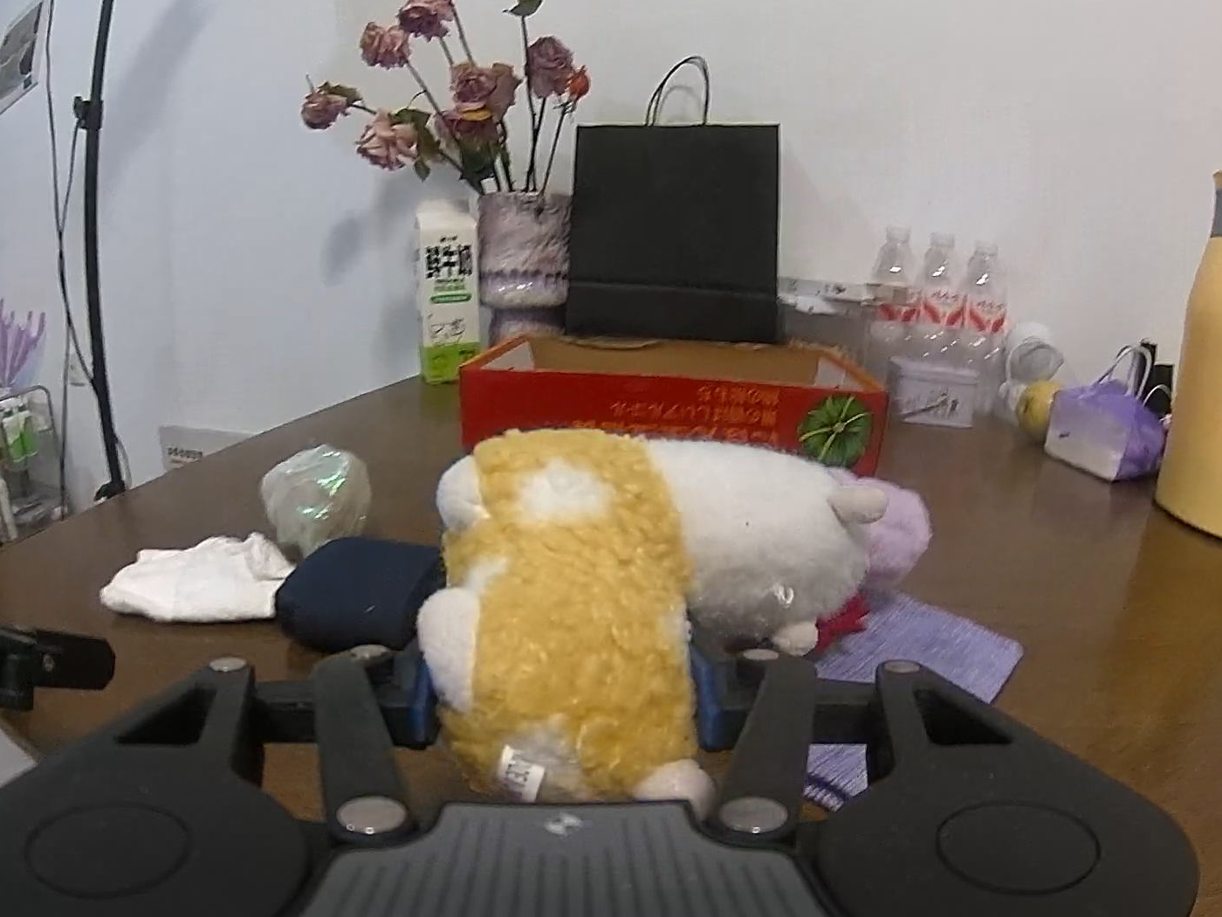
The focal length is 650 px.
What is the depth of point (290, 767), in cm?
18.8
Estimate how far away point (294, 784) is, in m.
0.181
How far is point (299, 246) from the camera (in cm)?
100.6
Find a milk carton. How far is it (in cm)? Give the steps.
Location: (449, 315)
Opposite edges: (418, 292), (479, 289)
Size in the image = √((479 − 418)² + (292 − 289)²) = 61 px
Physical size ≈ 7.7 cm
Depth = focal length × physical size ÷ size in the image = 650 × 7.7 ÷ 61 = 82.0 cm
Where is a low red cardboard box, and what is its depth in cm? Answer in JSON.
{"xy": [804, 398], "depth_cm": 45.0}
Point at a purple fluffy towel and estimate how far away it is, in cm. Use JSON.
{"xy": [964, 651], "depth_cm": 23.6}
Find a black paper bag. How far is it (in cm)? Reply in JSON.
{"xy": [673, 241], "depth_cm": 71.9}
